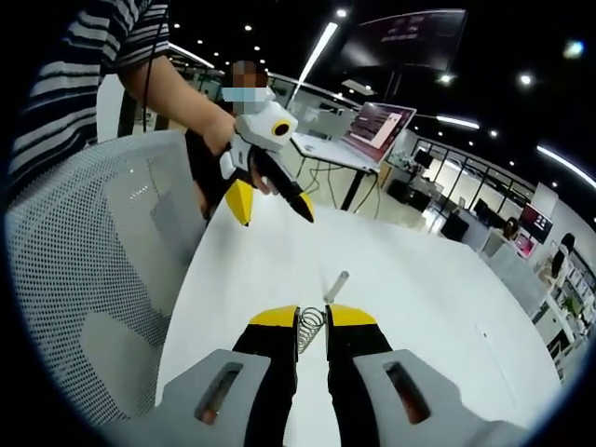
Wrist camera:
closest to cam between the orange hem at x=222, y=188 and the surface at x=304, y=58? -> No orange hem visible.
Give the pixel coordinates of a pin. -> x=337, y=284
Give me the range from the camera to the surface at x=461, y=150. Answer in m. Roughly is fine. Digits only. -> 4.0
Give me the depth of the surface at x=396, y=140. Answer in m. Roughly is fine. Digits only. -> 0.5
